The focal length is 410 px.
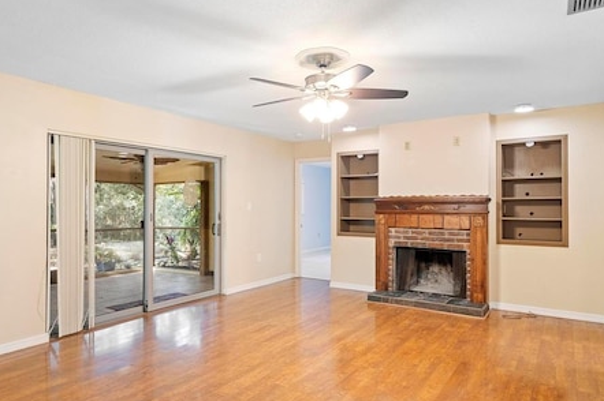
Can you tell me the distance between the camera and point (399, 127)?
5.89 m

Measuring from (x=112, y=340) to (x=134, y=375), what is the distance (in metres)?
1.00

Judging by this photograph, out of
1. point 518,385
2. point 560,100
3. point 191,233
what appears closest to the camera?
point 518,385

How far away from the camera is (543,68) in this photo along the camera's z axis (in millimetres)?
3643

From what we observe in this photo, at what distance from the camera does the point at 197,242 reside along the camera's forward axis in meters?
5.73

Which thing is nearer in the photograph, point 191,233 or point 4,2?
point 4,2

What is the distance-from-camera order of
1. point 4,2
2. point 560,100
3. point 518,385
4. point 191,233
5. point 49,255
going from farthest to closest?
point 191,233 → point 560,100 → point 49,255 → point 518,385 → point 4,2

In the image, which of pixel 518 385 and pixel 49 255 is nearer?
pixel 518 385

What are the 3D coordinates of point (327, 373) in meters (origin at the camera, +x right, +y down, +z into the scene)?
(0.19, 1.34, 3.14)

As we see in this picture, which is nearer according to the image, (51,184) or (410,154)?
(51,184)

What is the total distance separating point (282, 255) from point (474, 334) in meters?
3.68

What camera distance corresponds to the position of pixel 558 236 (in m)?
5.20

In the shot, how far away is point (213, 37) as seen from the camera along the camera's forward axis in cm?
288

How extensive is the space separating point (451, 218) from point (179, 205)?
3.53 metres

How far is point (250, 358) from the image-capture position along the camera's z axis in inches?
135

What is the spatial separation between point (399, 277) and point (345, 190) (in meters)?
1.81

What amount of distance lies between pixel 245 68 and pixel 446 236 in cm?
336

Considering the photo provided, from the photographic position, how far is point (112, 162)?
15.1 feet

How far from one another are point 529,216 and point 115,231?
16.7 feet

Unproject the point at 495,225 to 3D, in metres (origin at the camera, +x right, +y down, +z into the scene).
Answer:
(2.46, 0.33, 5.39)

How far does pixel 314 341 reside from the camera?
389 cm

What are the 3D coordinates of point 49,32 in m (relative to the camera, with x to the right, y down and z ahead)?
(-1.72, -1.15, 2.79)

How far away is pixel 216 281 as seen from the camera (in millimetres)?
5938
